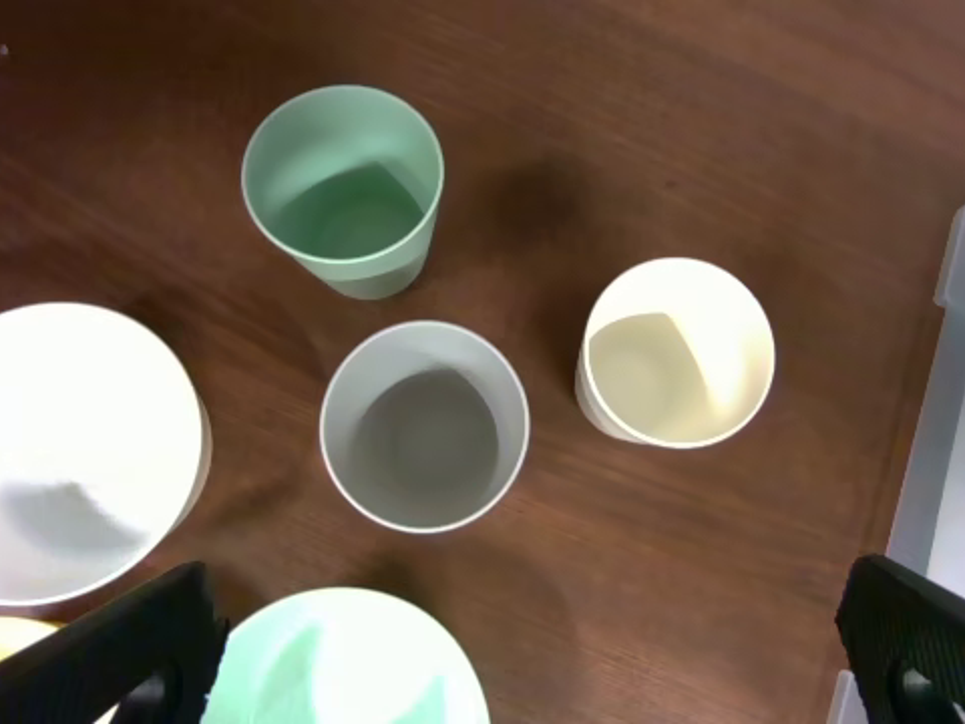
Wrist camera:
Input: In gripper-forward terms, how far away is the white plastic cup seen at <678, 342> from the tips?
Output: Around 0.227 m forward.
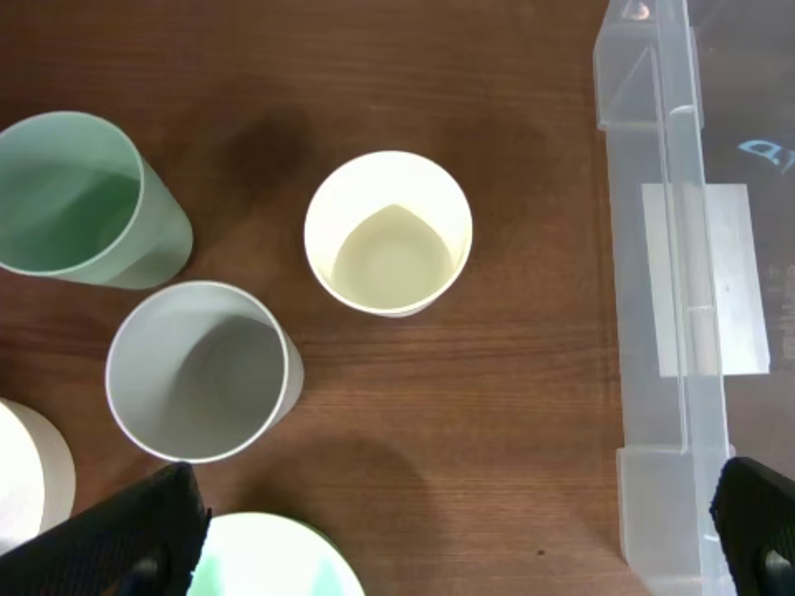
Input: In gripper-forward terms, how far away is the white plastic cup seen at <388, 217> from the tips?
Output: Around 0.233 m forward.
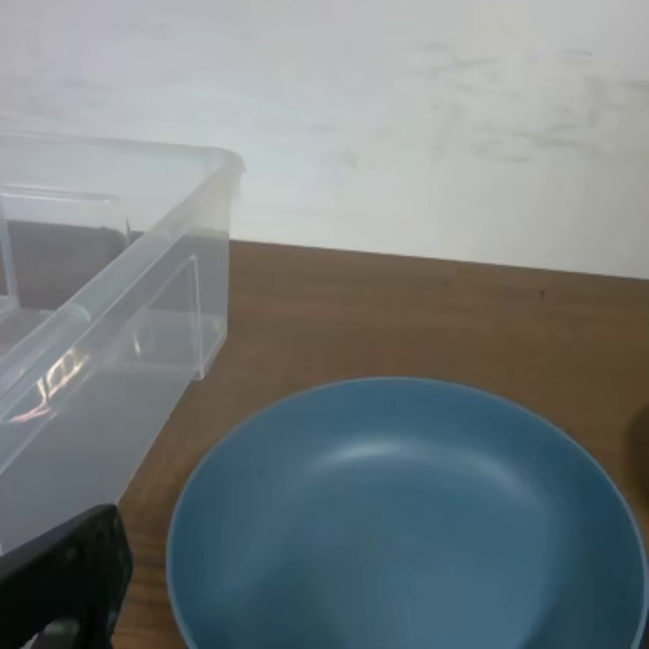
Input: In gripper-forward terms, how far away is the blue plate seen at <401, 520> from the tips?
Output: Around 0.171 m forward.
